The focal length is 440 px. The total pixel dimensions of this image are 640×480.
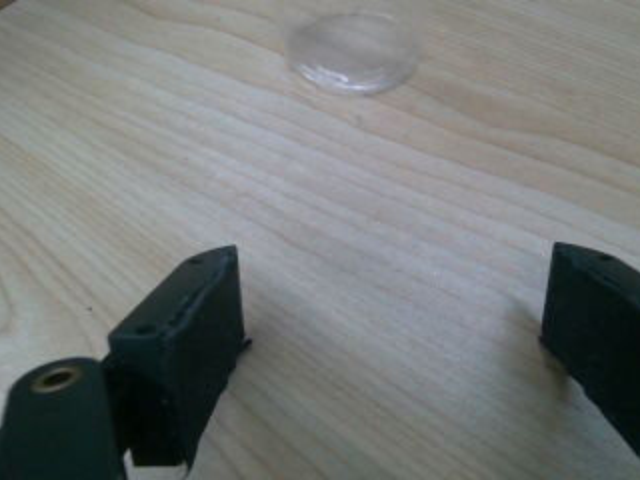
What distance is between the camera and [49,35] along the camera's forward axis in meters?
0.17

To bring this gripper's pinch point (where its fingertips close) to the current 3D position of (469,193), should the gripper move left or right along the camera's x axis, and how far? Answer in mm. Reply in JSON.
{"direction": "right", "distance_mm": 24}

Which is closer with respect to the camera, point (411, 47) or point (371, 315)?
point (371, 315)

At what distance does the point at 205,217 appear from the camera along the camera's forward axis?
12.3cm

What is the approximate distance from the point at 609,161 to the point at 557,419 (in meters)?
0.08

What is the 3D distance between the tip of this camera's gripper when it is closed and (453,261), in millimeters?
17

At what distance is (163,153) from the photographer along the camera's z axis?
13.6 cm

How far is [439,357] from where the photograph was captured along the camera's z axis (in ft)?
0.32

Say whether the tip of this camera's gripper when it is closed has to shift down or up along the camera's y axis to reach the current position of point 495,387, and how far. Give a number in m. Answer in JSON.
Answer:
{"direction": "down", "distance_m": 0.027}

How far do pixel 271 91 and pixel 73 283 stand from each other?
0.08m

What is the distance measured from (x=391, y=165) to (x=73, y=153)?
0.10 m

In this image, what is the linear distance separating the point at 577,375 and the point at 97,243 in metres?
0.12

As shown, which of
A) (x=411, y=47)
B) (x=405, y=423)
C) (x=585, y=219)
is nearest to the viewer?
(x=405, y=423)

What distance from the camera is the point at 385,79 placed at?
0.14 m

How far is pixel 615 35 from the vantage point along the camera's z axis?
0.493ft

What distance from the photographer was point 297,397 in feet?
0.32

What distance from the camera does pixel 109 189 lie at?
13.1 cm

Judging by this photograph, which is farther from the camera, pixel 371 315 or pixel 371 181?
pixel 371 181

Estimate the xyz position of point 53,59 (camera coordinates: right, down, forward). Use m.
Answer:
(-0.095, -0.065, 0.162)

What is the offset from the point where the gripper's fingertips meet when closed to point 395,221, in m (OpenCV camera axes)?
(0.003, -0.012, 0.007)

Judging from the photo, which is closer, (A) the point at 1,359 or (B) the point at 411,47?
(A) the point at 1,359

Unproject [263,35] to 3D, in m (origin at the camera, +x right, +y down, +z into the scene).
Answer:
(-0.021, -0.076, 0.162)

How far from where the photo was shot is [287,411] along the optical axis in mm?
96

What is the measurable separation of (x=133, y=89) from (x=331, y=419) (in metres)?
0.12

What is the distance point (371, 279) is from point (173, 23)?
5.08 inches

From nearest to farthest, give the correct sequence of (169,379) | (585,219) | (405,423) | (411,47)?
1. (169,379)
2. (405,423)
3. (585,219)
4. (411,47)

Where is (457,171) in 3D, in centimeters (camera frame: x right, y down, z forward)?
(4.0, -2.0, 12.5)
